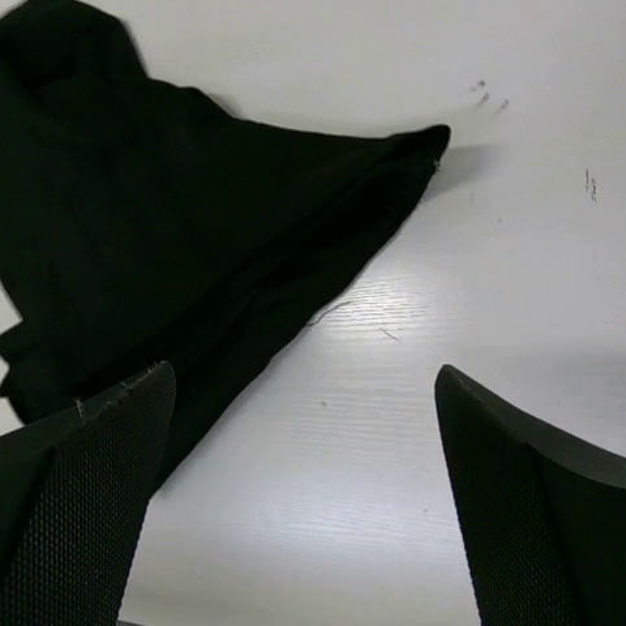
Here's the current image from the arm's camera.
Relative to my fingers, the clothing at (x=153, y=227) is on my left.
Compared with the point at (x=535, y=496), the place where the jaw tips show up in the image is higher.
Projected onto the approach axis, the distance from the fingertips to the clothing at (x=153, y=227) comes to 0.226 m.
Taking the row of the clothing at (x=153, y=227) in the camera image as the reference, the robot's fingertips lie below it.
